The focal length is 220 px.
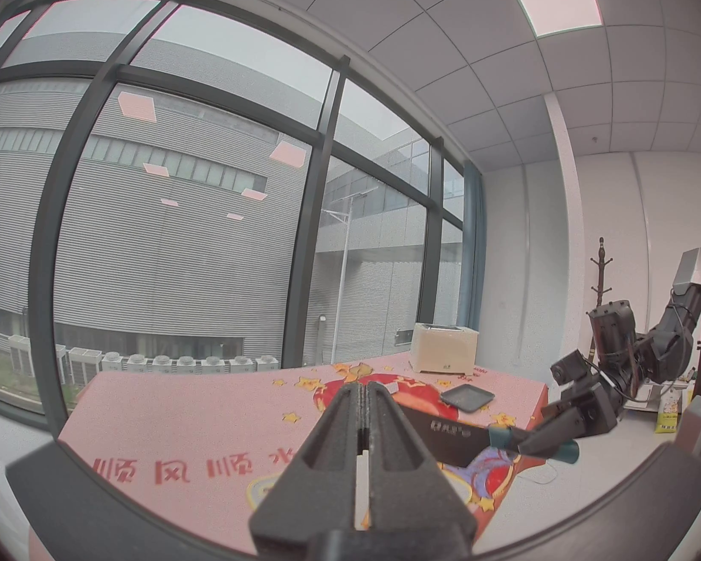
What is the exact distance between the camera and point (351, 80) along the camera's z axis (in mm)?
1510

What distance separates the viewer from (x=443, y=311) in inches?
99.04

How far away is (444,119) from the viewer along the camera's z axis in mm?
1927

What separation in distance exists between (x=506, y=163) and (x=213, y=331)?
3.671 metres

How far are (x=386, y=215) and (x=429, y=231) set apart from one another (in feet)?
2.109

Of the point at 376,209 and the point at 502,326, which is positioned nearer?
the point at 376,209

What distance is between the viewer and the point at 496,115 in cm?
165.0

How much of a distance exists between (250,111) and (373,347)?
1.935 m

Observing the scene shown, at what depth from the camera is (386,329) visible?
1.926m

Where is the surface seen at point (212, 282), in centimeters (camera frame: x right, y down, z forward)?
(-73.6, 1.5, 107.4)

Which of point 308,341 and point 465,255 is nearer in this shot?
point 308,341

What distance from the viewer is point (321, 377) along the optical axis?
0.604 meters

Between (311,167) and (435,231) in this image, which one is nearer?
(311,167)

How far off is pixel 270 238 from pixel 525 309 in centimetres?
285.4

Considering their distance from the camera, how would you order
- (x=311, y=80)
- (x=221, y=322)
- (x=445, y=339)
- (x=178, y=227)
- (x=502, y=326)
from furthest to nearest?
(x=502, y=326) → (x=311, y=80) → (x=221, y=322) → (x=178, y=227) → (x=445, y=339)

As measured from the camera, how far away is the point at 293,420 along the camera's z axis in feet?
1.259

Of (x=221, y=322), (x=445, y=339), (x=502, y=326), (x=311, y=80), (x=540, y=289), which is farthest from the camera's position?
(x=502, y=326)

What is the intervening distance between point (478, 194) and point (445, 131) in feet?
3.234

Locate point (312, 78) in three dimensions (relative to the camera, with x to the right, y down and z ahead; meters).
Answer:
(-0.302, -1.561, 1.315)

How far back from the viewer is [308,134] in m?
1.307

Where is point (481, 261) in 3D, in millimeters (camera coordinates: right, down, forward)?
(1727, -247, 2652)

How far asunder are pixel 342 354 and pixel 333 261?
70.2cm

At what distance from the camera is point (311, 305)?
143.7 cm
